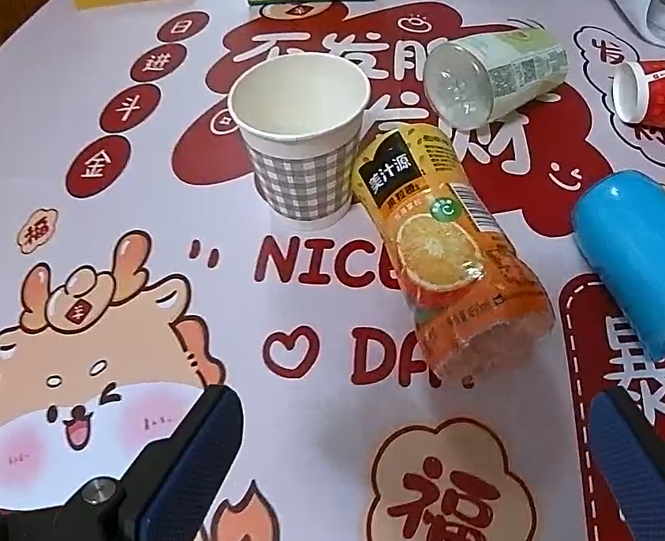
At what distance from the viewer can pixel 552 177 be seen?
0.309 meters

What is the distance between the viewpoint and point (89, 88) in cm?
39.8

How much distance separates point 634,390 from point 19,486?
35.0cm

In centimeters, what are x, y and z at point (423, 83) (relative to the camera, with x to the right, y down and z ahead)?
(7.0, -15.2, 36.9)

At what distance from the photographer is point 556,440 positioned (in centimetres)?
21.6

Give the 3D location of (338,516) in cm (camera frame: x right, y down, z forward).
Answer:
(0.0, 11.4, 20.5)

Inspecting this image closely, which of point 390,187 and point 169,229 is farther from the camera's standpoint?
point 169,229

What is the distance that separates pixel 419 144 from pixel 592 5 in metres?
0.430

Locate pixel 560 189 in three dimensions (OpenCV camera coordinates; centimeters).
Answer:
(15.5, -5.6, 30.4)

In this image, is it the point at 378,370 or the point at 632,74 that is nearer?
the point at 378,370

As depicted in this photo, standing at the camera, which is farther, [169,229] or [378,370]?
[169,229]

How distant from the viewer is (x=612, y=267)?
0.230 meters

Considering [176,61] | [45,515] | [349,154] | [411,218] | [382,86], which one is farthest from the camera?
[176,61]

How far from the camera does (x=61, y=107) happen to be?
38.6 cm

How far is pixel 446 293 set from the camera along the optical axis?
0.668 ft

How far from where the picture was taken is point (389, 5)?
0.447 meters

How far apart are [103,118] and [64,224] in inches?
4.43

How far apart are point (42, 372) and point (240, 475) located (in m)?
0.138

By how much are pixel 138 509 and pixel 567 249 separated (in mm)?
278

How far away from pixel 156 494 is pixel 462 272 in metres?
0.160

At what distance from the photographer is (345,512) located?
206mm

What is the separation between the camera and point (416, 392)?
0.774 feet

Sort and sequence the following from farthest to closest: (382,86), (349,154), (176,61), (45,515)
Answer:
1. (176,61)
2. (382,86)
3. (349,154)
4. (45,515)
